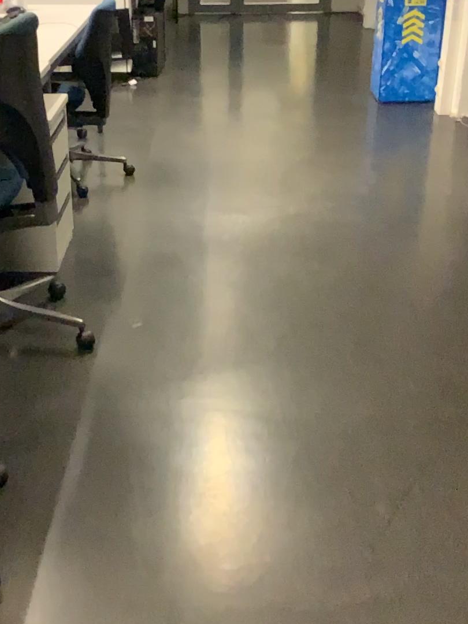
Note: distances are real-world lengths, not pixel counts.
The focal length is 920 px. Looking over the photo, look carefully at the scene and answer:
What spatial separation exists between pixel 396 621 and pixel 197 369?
3.68 ft

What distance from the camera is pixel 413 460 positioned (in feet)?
8.17

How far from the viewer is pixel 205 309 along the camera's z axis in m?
3.27

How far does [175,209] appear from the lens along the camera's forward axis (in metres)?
4.16

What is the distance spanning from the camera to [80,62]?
4.40m

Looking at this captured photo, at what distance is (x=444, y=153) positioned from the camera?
5023 mm

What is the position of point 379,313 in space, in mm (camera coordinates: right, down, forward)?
(509, 3, 3269)

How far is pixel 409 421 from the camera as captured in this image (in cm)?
266

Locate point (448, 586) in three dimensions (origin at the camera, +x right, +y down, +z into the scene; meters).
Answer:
(0.47, 0.60, 2.08)

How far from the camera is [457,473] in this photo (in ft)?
8.01

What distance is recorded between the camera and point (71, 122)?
4381 mm

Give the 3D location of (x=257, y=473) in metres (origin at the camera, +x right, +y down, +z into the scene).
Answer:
(0.06, 0.42, 2.43)

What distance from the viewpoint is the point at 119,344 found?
9.99 ft

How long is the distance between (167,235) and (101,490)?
5.62 feet
